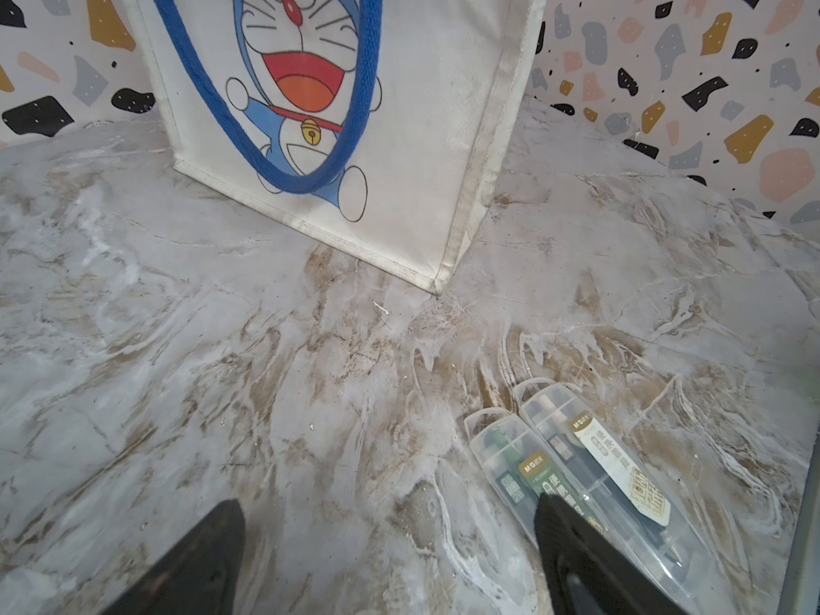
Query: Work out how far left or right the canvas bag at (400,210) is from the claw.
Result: right by 0.6 cm
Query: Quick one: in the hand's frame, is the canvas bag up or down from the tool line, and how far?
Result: up by 3.6 cm
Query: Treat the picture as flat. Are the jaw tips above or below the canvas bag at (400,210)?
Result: below
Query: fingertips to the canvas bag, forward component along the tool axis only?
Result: 22.4 cm
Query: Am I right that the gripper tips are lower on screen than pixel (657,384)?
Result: yes
